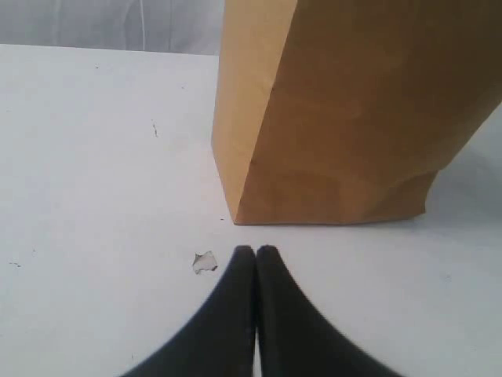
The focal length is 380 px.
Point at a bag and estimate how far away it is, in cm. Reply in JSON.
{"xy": [354, 118], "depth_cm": 27.7}
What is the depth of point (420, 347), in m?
0.283
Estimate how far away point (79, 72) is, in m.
0.553
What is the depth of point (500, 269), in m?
0.372
